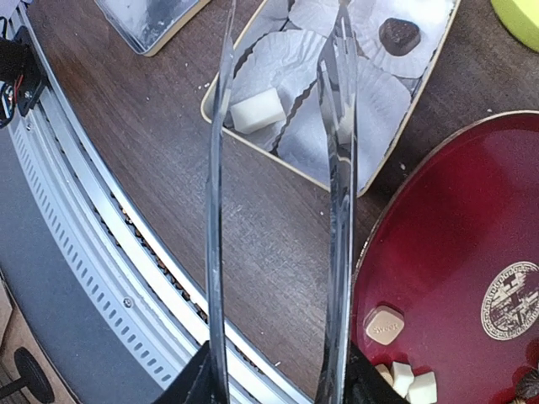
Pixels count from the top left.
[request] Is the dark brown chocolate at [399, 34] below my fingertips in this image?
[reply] No
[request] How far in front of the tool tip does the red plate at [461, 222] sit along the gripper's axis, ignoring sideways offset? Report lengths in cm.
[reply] Roughly 9.5 cm
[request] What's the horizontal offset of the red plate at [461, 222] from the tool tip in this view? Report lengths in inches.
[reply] Right 5.3 in
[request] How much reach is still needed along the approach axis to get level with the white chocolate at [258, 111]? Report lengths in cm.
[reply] Roughly 14.0 cm
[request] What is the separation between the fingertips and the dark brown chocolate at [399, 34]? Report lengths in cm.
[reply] Roughly 21.1 cm
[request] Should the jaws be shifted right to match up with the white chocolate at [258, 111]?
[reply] No
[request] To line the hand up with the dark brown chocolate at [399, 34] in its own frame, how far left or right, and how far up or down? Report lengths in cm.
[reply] Right 8.9 cm; up 12.9 cm
